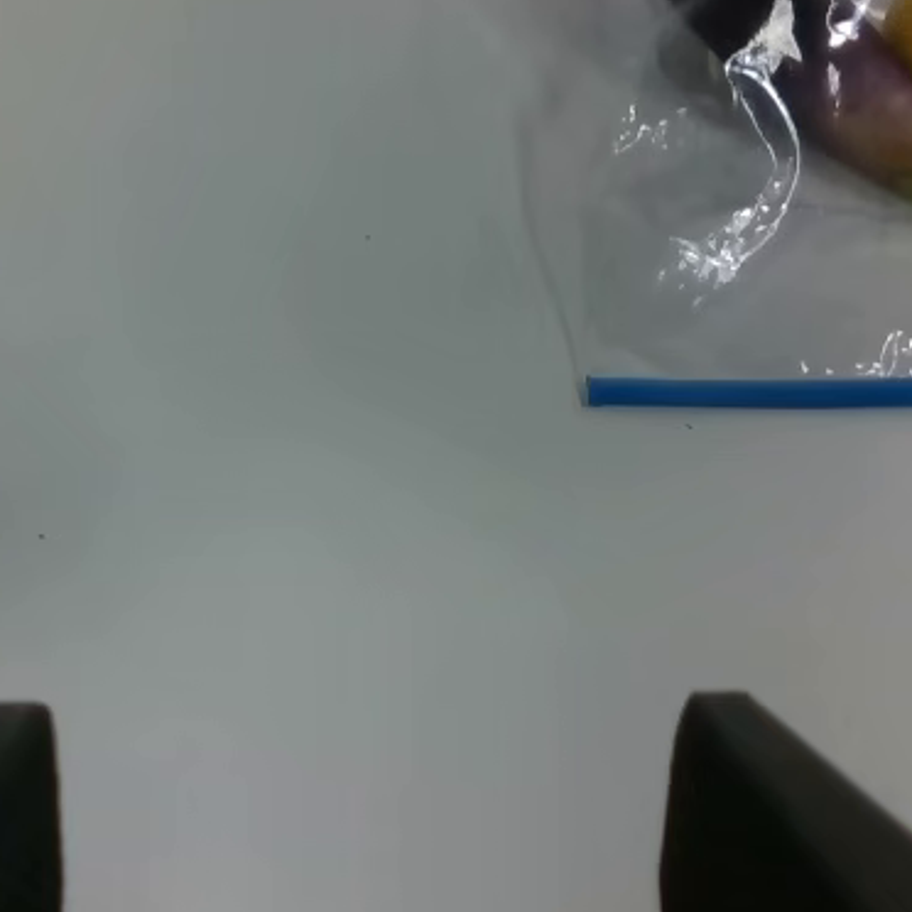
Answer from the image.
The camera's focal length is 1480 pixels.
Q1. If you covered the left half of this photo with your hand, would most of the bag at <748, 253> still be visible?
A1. Yes

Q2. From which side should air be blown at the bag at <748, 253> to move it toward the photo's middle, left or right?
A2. Right

